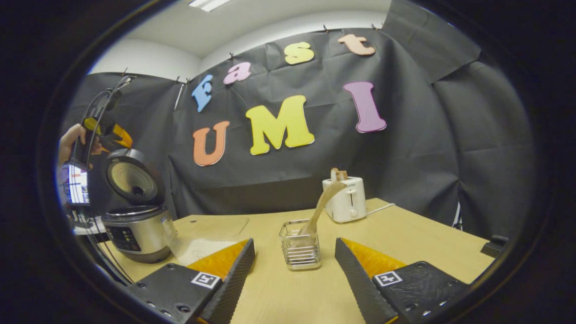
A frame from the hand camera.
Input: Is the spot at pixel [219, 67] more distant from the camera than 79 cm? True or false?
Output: True.
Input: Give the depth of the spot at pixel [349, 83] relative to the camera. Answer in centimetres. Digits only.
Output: 76
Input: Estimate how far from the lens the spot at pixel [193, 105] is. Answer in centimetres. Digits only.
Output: 115
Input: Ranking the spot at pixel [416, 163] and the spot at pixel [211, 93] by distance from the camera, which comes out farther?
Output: spot at pixel [211, 93]
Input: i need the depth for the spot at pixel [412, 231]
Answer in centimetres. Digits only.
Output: 32
